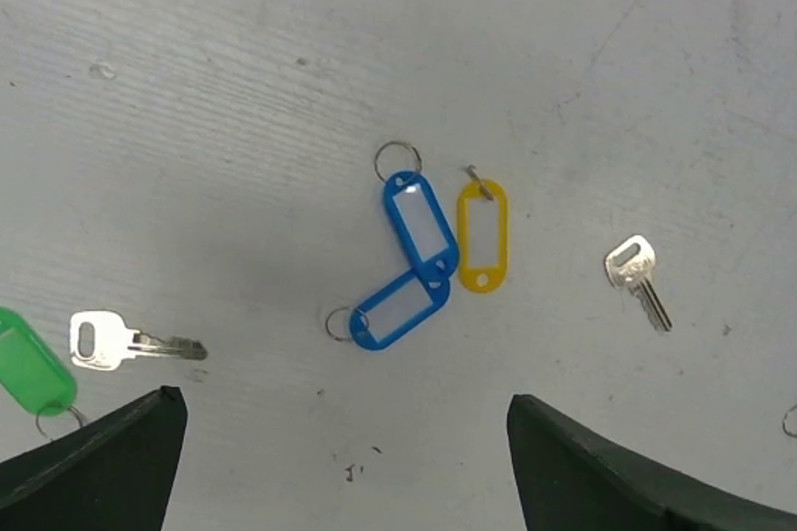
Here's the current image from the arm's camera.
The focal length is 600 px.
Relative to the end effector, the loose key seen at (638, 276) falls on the right.
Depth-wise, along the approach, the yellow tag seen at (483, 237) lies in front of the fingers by 11.6 cm.
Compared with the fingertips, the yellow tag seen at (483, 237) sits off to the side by 5.5 cm to the right.
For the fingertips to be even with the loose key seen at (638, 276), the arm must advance 11.9 cm.
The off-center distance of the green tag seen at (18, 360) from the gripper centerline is 13.1 cm to the left.
